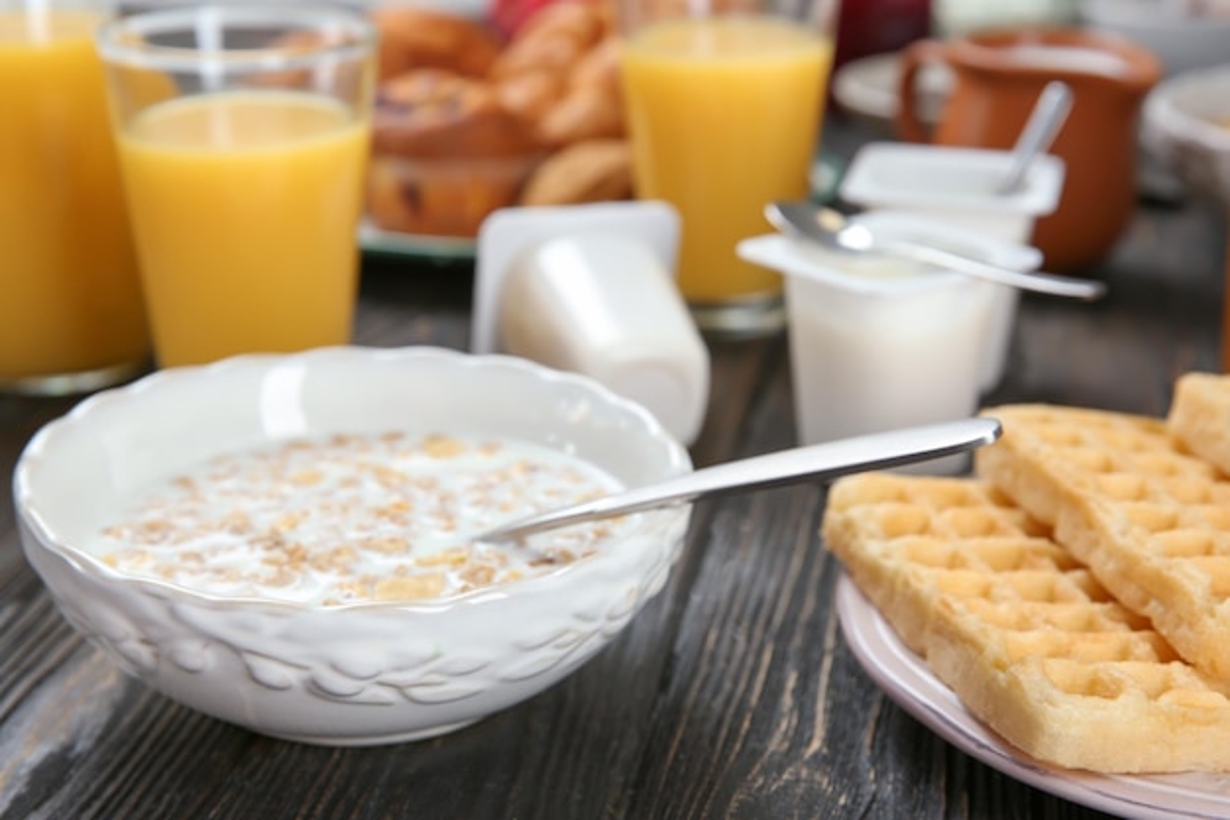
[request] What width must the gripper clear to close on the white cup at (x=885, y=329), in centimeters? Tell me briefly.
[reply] It measures about 8cm.
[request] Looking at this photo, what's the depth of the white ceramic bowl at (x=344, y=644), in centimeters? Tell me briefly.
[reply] Maybe 62cm.
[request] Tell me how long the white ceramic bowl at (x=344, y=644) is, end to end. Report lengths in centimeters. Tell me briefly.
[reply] It's 16cm long.
